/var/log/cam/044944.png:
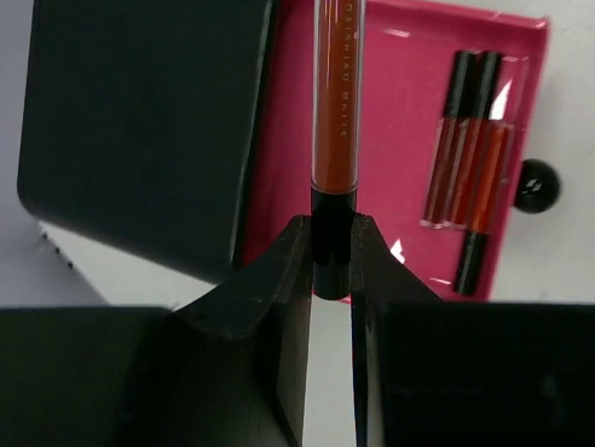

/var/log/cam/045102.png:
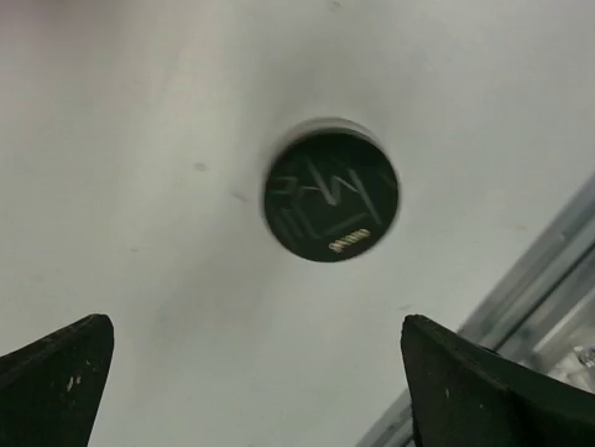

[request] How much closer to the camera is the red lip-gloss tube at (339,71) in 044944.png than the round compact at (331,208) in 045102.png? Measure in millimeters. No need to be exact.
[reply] 99 millimeters
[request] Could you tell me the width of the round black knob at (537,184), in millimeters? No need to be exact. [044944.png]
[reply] approx. 23 millimeters
